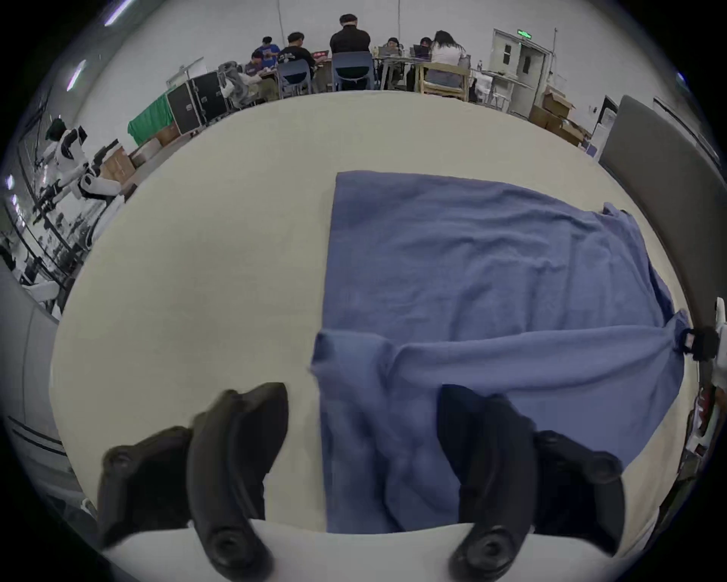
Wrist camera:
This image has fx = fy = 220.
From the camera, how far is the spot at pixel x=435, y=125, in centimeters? around 37.7 centimeters
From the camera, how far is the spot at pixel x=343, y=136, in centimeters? around 33.2 centimeters
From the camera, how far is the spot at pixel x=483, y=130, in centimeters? around 39.0 centimeters
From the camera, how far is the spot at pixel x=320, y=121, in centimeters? around 40.4 centimeters
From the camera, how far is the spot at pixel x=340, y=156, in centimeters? around 28.5 centimeters
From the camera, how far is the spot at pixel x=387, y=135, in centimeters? around 33.0 centimeters
